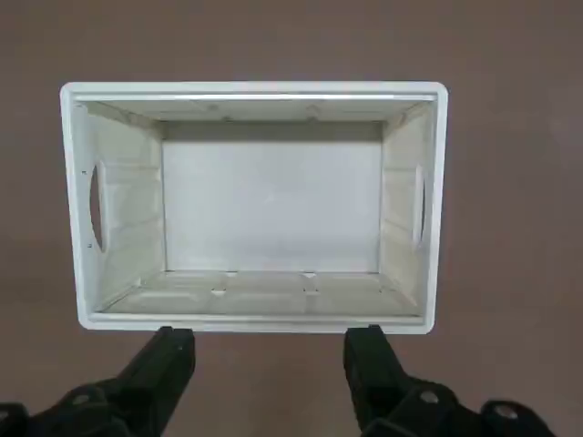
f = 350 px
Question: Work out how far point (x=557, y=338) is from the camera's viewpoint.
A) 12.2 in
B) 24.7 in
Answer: B) 24.7 in

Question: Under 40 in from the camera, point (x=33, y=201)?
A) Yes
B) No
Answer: A) Yes

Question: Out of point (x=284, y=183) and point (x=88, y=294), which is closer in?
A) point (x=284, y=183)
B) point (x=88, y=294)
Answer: B) point (x=88, y=294)

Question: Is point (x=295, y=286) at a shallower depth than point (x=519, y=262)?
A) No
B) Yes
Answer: B) Yes

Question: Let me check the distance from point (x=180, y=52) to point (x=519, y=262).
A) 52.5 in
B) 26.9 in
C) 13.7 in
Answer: B) 26.9 in

